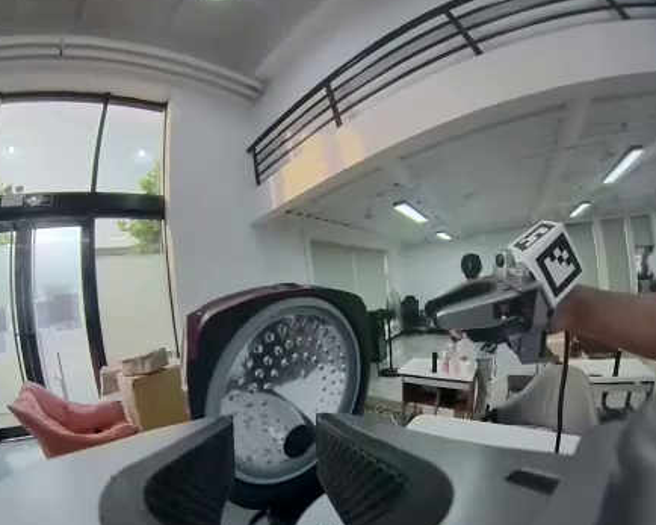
How far does point [336, 313] sit from point [479, 227] (metres)? Roughly is fine.
6.3
Along the viewing direction, how far away is point [151, 427] (metres)? Roughly is fine.
1.0
Let me know the depth of point [336, 313]. I need it in metres. Roughly is fine.
0.3
Does point [479, 227] lie beyond 7 m of the camera? Reply YES or NO.
NO
